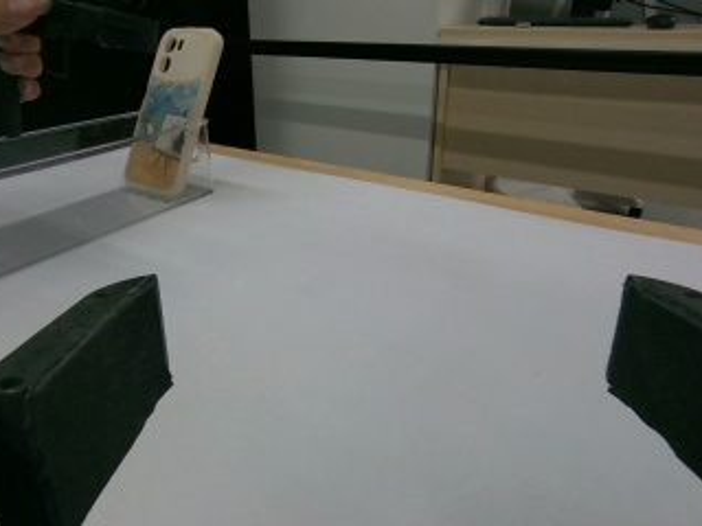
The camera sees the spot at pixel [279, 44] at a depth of 1344 millimetres.
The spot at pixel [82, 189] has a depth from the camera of 377 millimetres.
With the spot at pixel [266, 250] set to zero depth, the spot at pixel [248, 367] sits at -120 millimetres.
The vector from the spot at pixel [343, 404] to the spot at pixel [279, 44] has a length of 1326 millimetres.
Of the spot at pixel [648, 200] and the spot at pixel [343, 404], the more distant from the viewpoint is the spot at pixel [648, 200].
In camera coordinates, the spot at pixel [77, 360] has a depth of 66 millimetres.
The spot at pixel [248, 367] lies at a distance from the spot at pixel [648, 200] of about 1417 millimetres.
